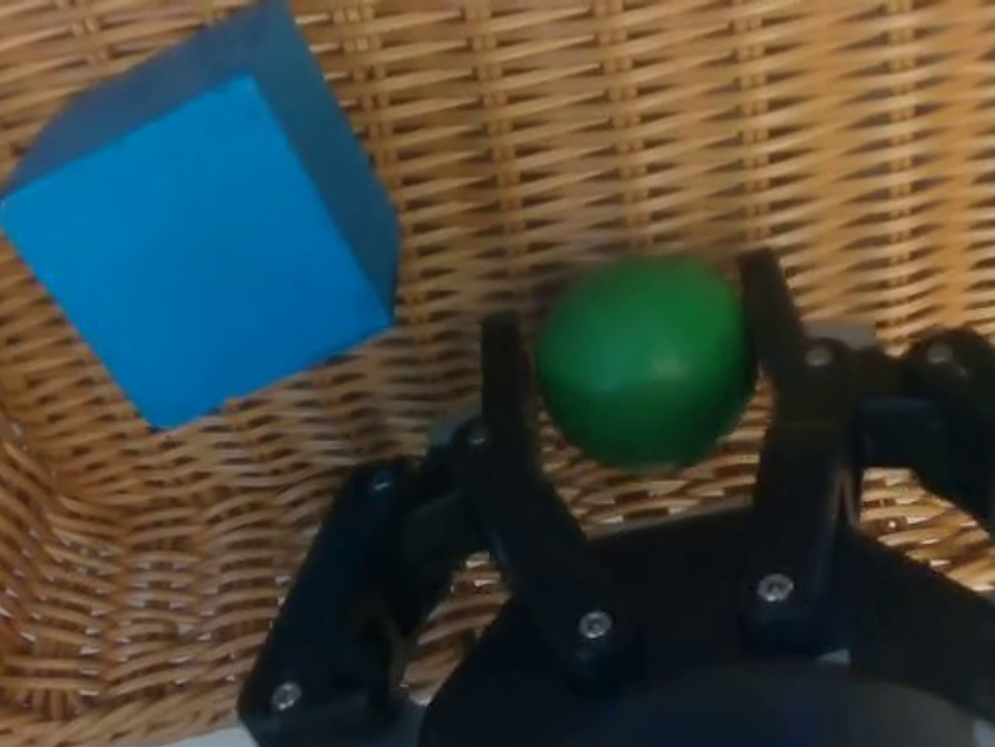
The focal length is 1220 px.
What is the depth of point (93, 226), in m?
0.20
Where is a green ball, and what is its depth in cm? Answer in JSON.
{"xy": [643, 361], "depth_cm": 21.1}
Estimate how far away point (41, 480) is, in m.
0.30
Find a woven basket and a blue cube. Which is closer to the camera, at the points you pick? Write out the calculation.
Woven basket: at (67, 572), depth ≈ 29.9 cm
Blue cube: at (200, 210), depth ≈ 20.1 cm
Compare the depths: 20.1 < 29.9
Closer to the camera: blue cube
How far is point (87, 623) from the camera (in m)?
0.30
